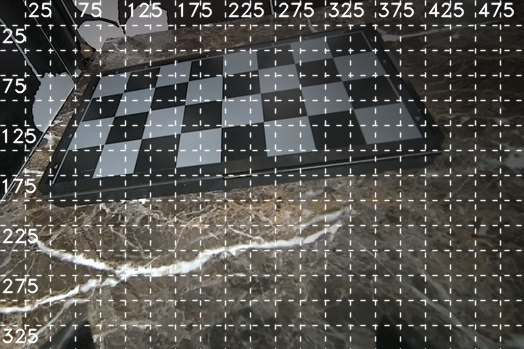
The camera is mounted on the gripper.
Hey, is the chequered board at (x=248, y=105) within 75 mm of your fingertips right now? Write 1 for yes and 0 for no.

0

